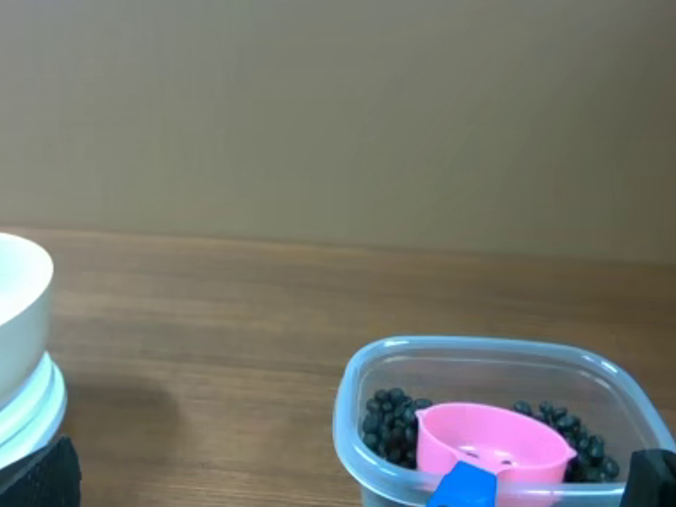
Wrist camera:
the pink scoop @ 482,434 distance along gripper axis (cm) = 17.8
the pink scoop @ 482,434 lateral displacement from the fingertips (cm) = right: 6.6
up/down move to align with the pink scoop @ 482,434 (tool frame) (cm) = down: 14.6
